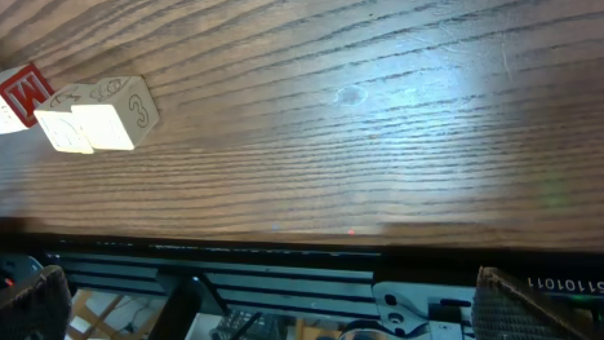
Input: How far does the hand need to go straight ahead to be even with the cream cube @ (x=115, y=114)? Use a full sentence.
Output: The along-axis distance from the fingertips to the cream cube @ (x=115, y=114) works out to 12.9 centimeters.
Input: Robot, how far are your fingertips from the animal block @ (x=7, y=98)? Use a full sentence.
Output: The animal block @ (x=7, y=98) lies roughly 21.6 centimeters from the fingertips.
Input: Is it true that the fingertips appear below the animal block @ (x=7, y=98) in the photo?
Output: Yes.
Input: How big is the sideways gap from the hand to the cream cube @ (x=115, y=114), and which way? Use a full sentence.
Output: The TCP must translate sideways to align with the cream cube @ (x=115, y=114), by 8.0 centimeters to the left.
